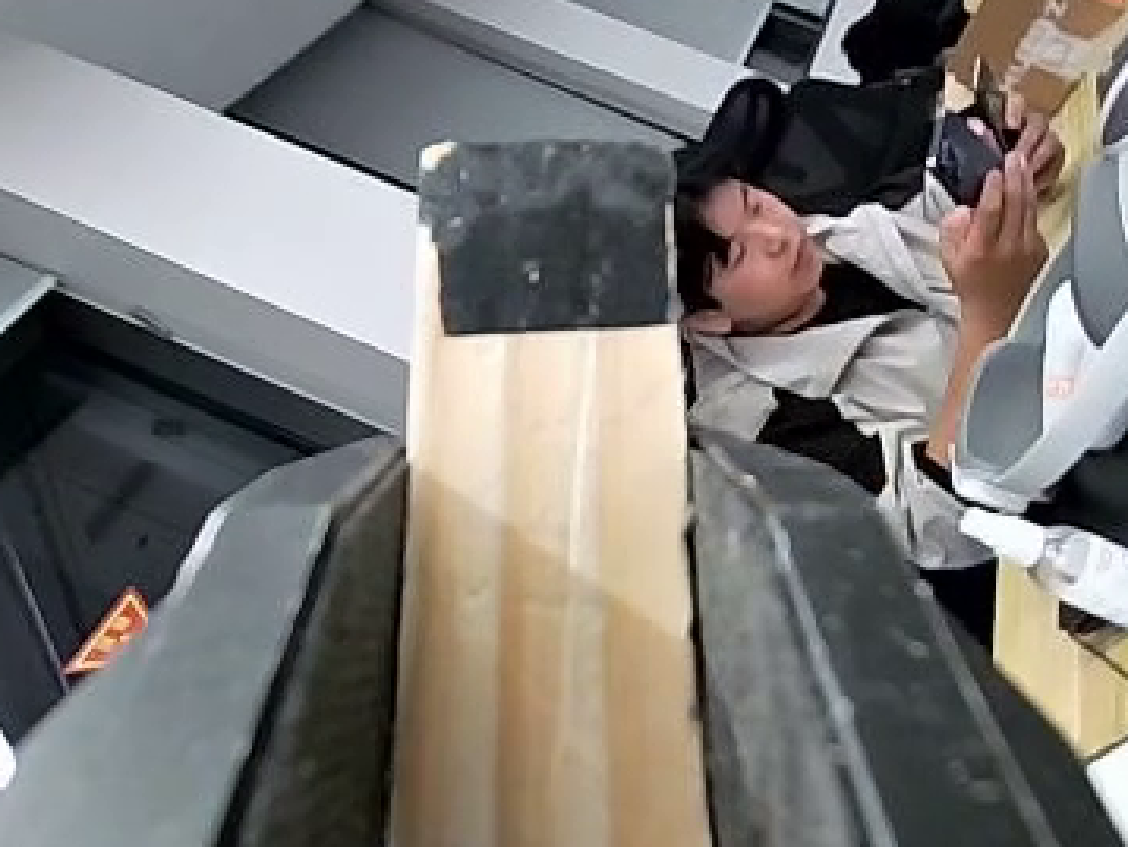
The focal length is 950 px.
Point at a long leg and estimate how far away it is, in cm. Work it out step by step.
Location: (552, 845)
Opposite edges: (404, 620), (691, 620)
Span in pixels = 691 − 404 = 287 px
True span ≈ 2.6 cm
Distance = focal length × true span ÷ span in pixels = 950 × 2.6 ÷ 287 = 8.6 cm
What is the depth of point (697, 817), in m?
0.080
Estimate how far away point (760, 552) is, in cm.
7.5
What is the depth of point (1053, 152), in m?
1.049
